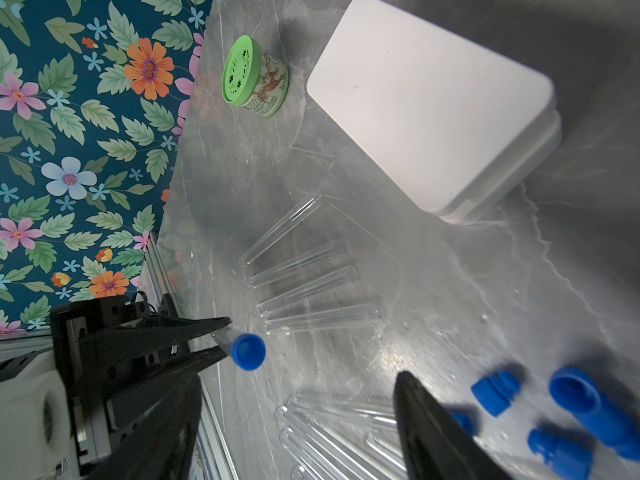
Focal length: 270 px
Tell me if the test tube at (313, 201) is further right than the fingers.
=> yes
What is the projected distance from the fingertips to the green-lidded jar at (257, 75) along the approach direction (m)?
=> 0.260 meters
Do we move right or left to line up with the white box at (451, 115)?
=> right
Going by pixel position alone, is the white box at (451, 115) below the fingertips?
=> no
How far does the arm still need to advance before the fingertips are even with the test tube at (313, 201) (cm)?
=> 19.0 centimeters
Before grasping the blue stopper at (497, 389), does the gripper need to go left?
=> no
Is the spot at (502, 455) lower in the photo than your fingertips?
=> yes
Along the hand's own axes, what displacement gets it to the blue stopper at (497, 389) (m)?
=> right: 0.109 meters; down: 0.045 meters; forward: 0.032 meters
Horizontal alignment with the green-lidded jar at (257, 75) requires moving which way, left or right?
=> left
